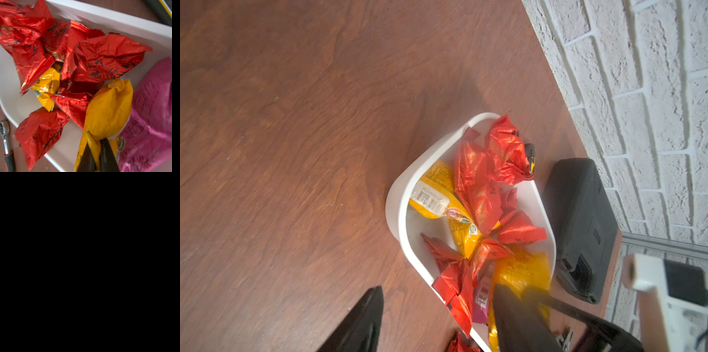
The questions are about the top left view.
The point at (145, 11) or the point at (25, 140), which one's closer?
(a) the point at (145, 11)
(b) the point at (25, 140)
(a) the point at (145, 11)

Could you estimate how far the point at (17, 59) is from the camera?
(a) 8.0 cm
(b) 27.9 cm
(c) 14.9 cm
(c) 14.9 cm

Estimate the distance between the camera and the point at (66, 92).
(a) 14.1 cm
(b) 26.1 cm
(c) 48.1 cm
(a) 14.1 cm

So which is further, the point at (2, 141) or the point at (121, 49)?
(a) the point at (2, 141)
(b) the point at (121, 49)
(a) the point at (2, 141)

